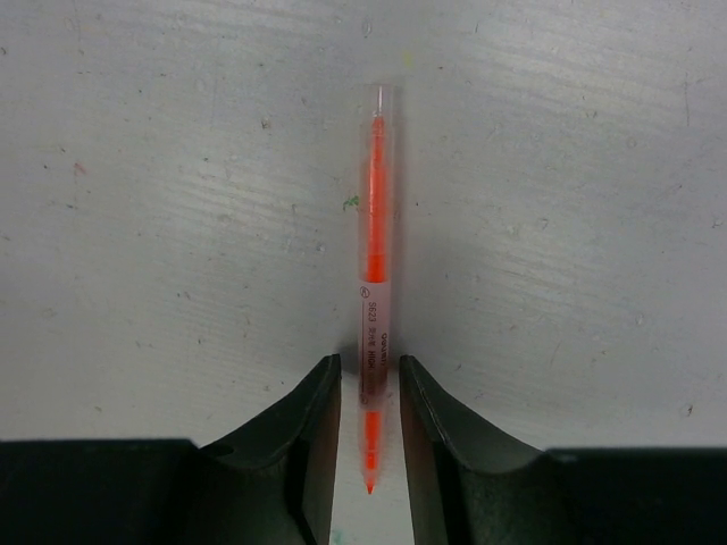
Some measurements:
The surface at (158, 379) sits 17 centimeters from the camera.
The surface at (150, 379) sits 17 centimeters from the camera.
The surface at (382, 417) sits 16 centimeters from the camera.
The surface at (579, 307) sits 14 centimeters from the camera.
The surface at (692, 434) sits 15 centimeters from the camera.
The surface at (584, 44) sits 11 centimeters from the camera.
